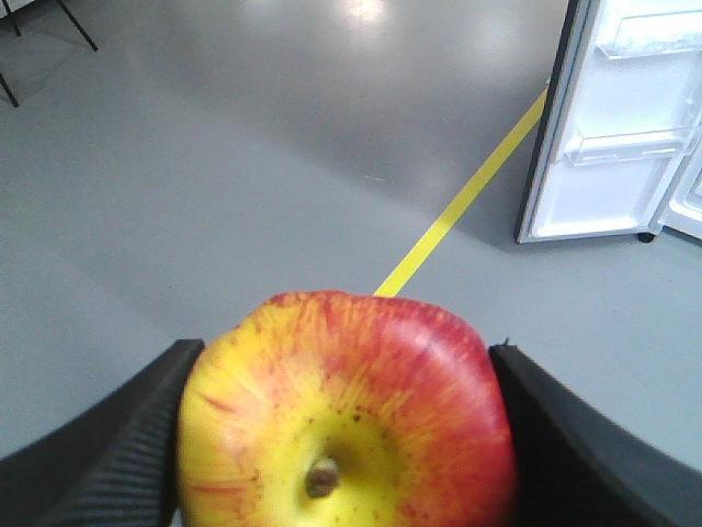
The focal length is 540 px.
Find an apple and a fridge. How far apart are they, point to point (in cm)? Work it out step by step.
Apple: pixel (344, 408), depth ≈ 9.9 cm
Fridge: pixel (615, 169), depth ≈ 134.6 cm
Difference across the image ≈ 69.2 cm
Depth difference = 134.6 - 9.9 = 124.7 cm
Total distance = √(difference across the image² + depth difference²) = √(69.2² + 124.7²) = 142.6 cm
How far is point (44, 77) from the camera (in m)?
2.451
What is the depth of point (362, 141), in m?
1.978
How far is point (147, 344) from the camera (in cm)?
149.8
